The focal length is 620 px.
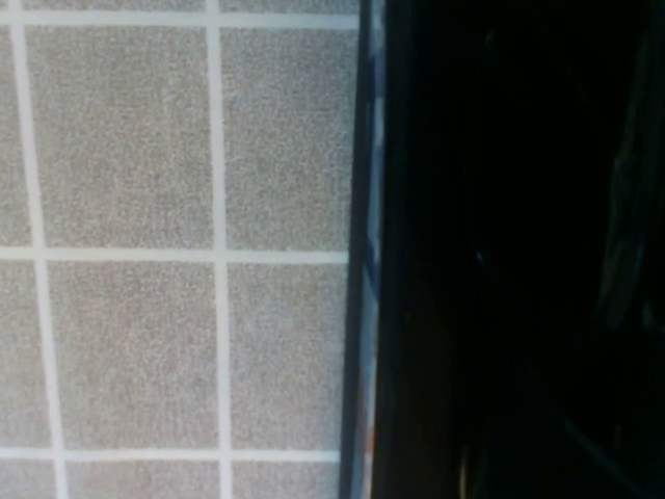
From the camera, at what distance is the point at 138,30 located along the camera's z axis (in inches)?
5.01

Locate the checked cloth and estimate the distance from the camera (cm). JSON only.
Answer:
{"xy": [178, 251], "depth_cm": 13.8}

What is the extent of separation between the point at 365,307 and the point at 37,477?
88 mm

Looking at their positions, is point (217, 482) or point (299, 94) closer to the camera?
point (299, 94)

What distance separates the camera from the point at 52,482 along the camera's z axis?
15.0 centimetres

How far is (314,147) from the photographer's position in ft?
0.435

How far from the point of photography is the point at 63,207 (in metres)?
0.136

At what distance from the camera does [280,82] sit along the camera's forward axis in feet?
0.425

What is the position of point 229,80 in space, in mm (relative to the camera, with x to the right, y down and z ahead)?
(-20, -36, 130)

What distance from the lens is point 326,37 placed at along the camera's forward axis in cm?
12.8

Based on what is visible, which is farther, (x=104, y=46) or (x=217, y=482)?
(x=217, y=482)

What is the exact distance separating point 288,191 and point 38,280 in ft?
0.192

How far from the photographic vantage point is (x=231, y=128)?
5.19 inches

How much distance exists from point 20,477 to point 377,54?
0.418 ft

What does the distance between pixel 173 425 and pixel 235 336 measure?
0.027m

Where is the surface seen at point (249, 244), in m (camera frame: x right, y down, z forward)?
(-0.016, -0.003, 0.138)

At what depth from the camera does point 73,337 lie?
142mm
